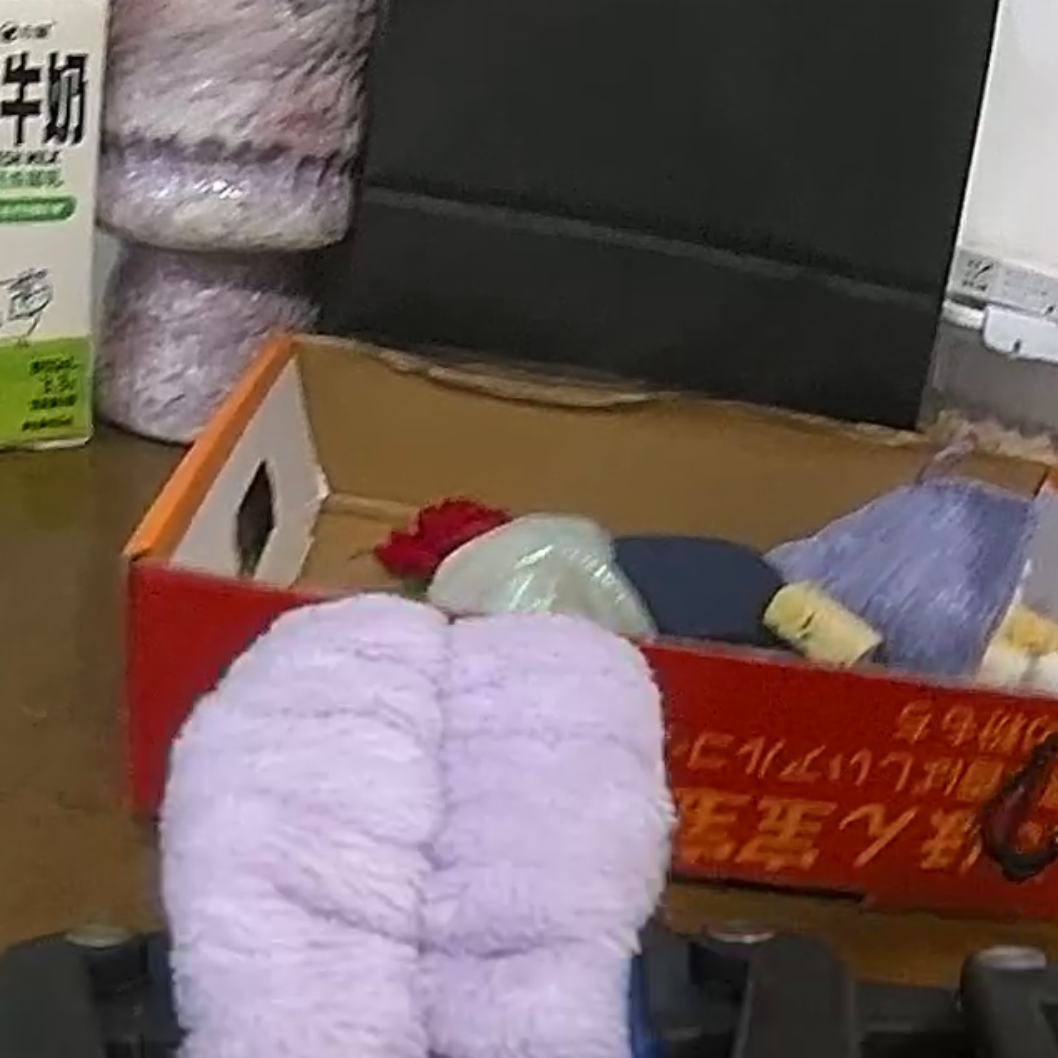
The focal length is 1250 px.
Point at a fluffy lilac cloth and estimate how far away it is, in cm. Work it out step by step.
Position in the image: (415, 848)
Opposite edges: (160, 906), (642, 938)
Size in the image = sqrt((642 - 160)**2 + (938 - 906)**2) = 483 px
Physical size ~ 4.5 cm
Distance = focal length * physical size / size in the image = 1250 * 4.5 / 483 = 11.6 cm
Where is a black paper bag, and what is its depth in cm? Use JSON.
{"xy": [682, 82], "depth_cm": 48.4}
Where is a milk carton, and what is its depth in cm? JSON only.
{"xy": [7, 182], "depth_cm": 48.4}
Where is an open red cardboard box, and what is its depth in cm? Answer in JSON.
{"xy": [765, 798], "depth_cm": 29.2}
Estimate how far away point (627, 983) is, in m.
0.107
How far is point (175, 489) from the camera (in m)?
0.317
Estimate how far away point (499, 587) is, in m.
0.313
